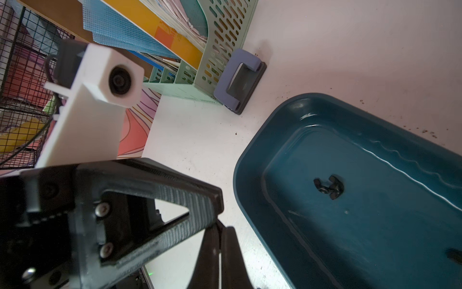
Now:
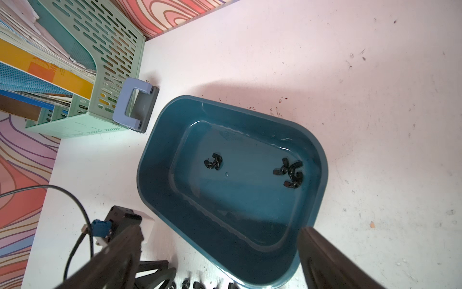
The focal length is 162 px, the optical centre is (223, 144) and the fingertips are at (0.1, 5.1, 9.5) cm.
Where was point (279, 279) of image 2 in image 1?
out of view
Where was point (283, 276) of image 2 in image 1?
out of view
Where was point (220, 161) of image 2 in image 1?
[341, 191]
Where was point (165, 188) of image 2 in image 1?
[257, 190]
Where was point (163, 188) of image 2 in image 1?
[256, 190]
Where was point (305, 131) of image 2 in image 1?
out of view
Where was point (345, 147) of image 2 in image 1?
out of view
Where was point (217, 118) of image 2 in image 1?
[348, 128]
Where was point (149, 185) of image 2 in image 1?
[243, 185]
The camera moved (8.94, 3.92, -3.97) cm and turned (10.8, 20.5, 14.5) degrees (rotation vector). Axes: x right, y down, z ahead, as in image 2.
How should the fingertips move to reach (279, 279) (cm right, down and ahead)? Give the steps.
Match in image 1: out of view, so can't triangulate
Estimated depth ≈ 14.9 cm
Right of the camera ≈ 5.3 cm
Down from the camera ≈ 11.6 cm
Offset = (right, down, depth) - fingertips = (5.3, 11.6, 14.9) - (0.1, 5.1, 9.5) = (5.2, 6.5, 5.4) cm
Is that point where the fingertips would close? no
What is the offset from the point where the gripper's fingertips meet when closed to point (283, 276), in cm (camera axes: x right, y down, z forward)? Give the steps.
Match in image 1: out of view, so can't triangulate
Estimated depth ≈ 14.9 cm
Right of the camera ≈ 5.6 cm
Down from the camera ≈ 11.4 cm
Offset = (right, down, depth) - fingertips = (5.6, 11.4, 14.9) - (0.1, 5.1, 9.5) = (5.5, 6.3, 5.4) cm
Is that point where the fingertips would close? no
